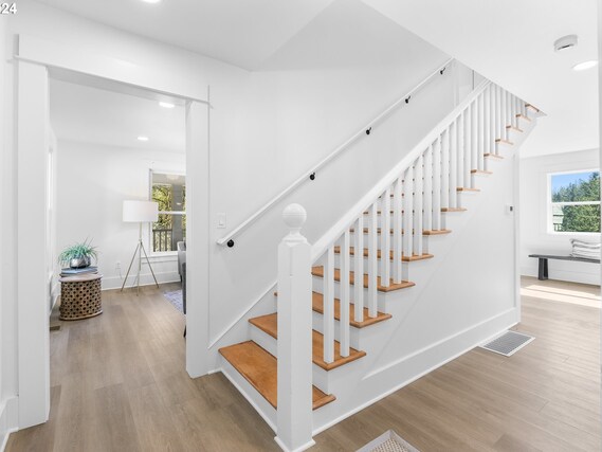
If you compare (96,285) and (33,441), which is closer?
(33,441)

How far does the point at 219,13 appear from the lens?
1895 millimetres

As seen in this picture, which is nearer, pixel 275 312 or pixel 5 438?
pixel 5 438

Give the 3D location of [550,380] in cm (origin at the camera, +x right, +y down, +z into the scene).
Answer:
(175, 108, 215)

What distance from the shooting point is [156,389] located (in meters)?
2.10

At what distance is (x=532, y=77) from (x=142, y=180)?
5445mm

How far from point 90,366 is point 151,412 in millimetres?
938

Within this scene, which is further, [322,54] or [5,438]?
[322,54]

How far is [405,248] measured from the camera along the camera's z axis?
86.7 inches

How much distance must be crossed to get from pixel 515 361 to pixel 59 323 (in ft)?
14.5

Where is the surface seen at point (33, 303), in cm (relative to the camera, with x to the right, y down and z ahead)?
(-147, 43, 175)

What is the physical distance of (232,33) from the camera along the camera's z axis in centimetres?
207

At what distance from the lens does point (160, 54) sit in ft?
7.00

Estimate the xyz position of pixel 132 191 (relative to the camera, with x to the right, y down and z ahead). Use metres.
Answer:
(-2.84, -0.59, 5.33)

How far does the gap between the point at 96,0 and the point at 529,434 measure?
3.32 meters

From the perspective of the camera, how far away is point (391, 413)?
1.80 m

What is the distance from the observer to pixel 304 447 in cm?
153

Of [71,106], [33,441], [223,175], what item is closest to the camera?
[33,441]

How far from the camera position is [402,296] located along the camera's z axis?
2052 mm

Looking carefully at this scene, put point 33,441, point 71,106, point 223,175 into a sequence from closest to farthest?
point 33,441, point 223,175, point 71,106

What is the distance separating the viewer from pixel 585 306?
3933 mm

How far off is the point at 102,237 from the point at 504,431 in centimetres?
551

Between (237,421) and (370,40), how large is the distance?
3184mm
